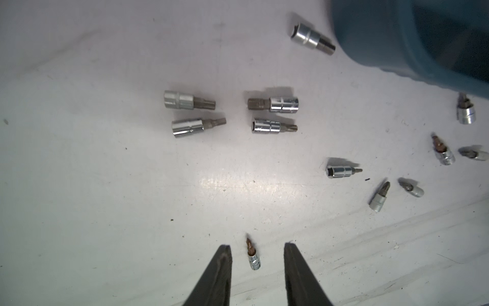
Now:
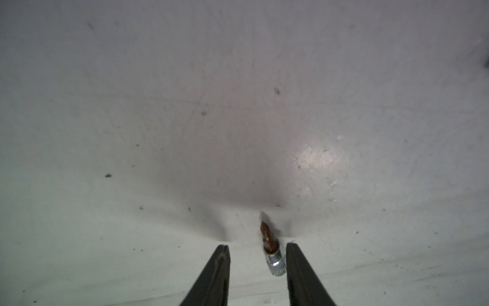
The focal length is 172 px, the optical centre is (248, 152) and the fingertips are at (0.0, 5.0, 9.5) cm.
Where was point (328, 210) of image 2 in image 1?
[279, 229]
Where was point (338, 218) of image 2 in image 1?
[284, 233]
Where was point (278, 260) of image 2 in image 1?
[255, 259]
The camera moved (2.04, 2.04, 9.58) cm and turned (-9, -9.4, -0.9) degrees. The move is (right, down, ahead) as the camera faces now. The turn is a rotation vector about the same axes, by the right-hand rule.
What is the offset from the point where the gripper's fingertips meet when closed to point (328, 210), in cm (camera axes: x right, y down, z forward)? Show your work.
Match in image 1: (279, 229)
Lens distortion: small
With the camera's turn undone = (279, 229) rotated by (9, 9.4, 0.9) degrees = (306, 202)
Parallax in x = 306 - 328 = -22 px
Pixels from centre = 306 - 248 = 58 px
Depth = (focal length * move right - pixels from centre * move ahead) / parallax = (172 * 2.04 - 58 * 9.58) / (-22) = (350.88 - 555.64) / (-22) = -204.76 / (-22) = 9.3 cm
Right of the camera ≈ 4.4 cm
Down from the camera ≈ 3.0 cm
Offset = (right, down, depth) - fingertips = (4.4, 3.0, 9.3) - (0.0, 5.0, 9.5) = (4.4, -2.0, -0.2) cm
Between the fingers? no
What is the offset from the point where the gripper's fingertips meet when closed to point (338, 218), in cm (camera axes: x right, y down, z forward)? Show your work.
Match in image 1: (284, 233)
Lens distortion: small
With the camera's turn undone = (284, 233) rotated by (9, 9.4, 0.9) degrees = (311, 206)
Parallax in x = 311 - 338 = -27 px
Pixels from centre = 311 - 248 = 63 px
Depth = (focal length * move right - pixels from centre * move ahead) / parallax = (172 * 2.04 - 63 * 9.58) / (-27) = (350.88 - 603.54) / (-27) = -252.66 / (-27) = 9.4 cm
Right of the camera ≈ 4.9 cm
Down from the camera ≈ 3.4 cm
Offset = (right, down, depth) - fingertips = (4.9, 3.4, 9.4) - (0.0, 5.0, 9.5) = (4.9, -1.6, -0.1) cm
Between the fingers? maybe
